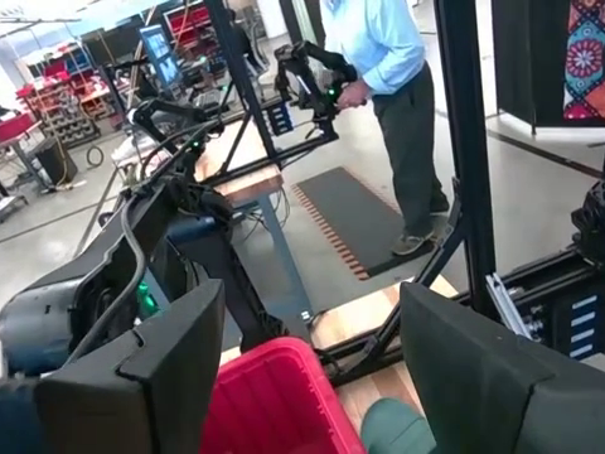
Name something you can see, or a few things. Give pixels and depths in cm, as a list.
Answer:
- light blue shirt (386, 52): 158.4 cm

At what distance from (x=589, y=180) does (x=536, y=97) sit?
0.739 meters

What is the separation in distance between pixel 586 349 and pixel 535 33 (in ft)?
7.995

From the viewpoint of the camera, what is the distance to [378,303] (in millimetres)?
839

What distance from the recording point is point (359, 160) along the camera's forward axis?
360.5 cm

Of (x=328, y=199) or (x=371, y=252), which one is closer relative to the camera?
(x=371, y=252)

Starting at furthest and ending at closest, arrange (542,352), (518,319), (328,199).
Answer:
(328,199) → (518,319) → (542,352)

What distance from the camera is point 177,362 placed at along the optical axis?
0.223 feet

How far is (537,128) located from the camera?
9.458 feet

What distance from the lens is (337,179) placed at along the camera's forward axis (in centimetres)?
343.8

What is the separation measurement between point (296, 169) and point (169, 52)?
5.108ft

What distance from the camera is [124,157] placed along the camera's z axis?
7.047 ft

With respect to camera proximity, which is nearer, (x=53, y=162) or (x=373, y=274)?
(x=373, y=274)

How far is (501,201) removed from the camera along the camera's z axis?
245.1 centimetres

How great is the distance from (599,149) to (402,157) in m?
1.479

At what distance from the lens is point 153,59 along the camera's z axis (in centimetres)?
271.3

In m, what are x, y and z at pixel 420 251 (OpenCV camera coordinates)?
(0.668, 0.140, 2.358)

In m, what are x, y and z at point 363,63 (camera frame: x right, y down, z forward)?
(0.240, -0.646, 1.631)
